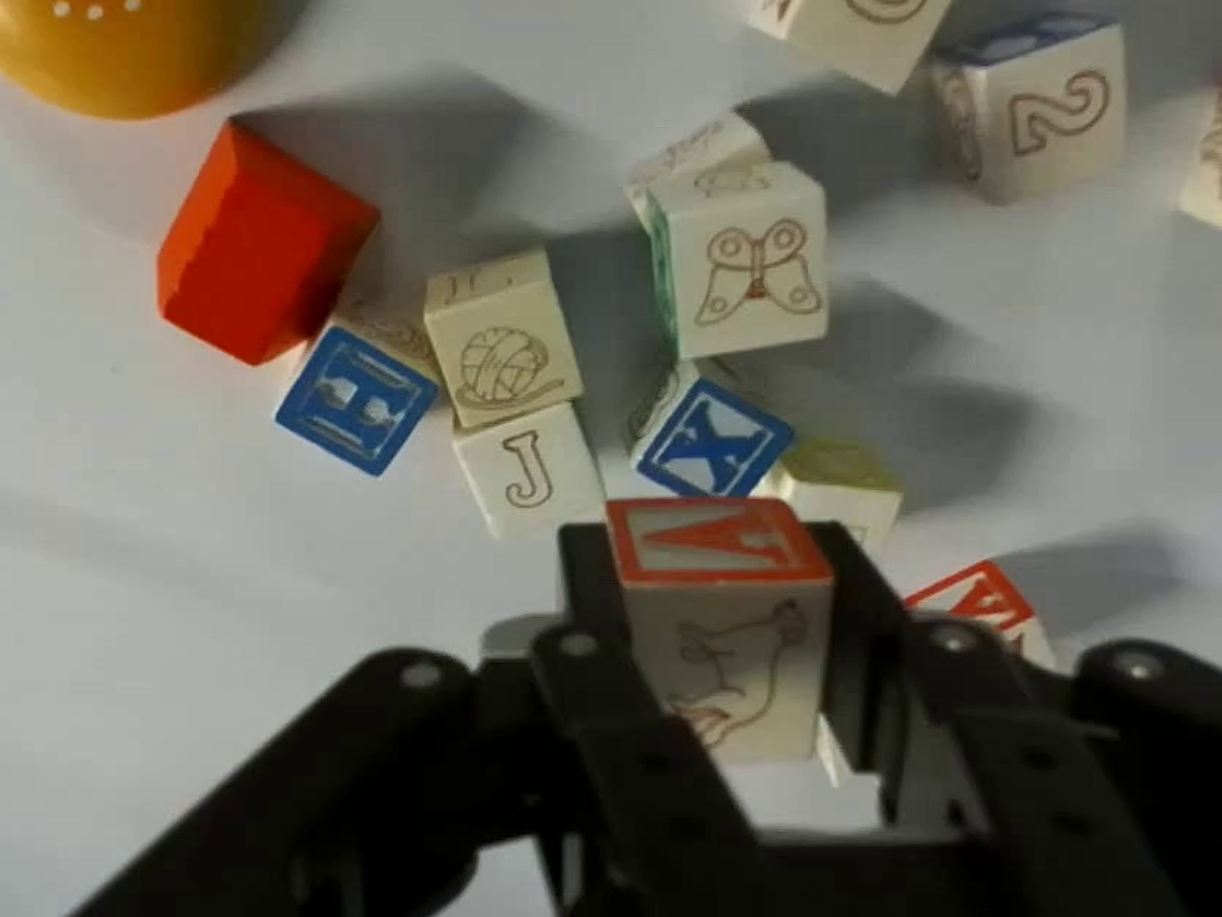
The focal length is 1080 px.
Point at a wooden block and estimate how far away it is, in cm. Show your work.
Location: (273, 227)
Opposite edges: (209, 342), (304, 165)
Apparent span = √((304 − 209)² + (342 − 165)²) = 201 px
Actual span ≈ 4.6 cm
Distance = focal length × actual span / apparent span = 1080 × 4.6 / 201 = 24.7 cm
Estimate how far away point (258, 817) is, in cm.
9.7
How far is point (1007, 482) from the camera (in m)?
0.311
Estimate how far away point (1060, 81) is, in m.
0.227
